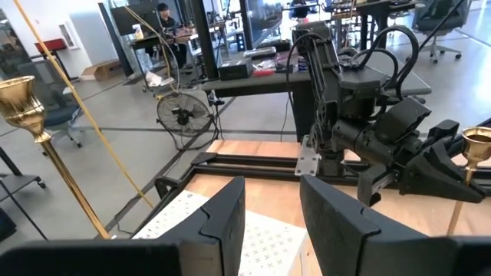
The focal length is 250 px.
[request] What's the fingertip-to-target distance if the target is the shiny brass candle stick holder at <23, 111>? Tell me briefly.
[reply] Close to 178 mm.
